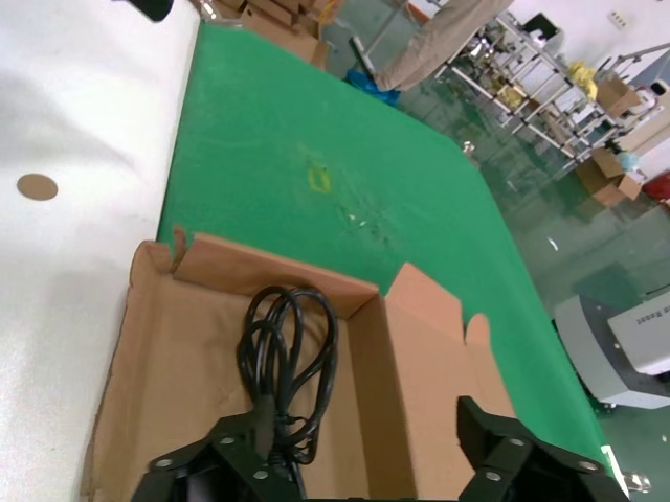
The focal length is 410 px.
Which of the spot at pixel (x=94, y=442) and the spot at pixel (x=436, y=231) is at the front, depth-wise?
the spot at pixel (x=94, y=442)
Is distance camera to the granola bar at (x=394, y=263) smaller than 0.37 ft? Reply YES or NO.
I don't see any granola bar in this image.
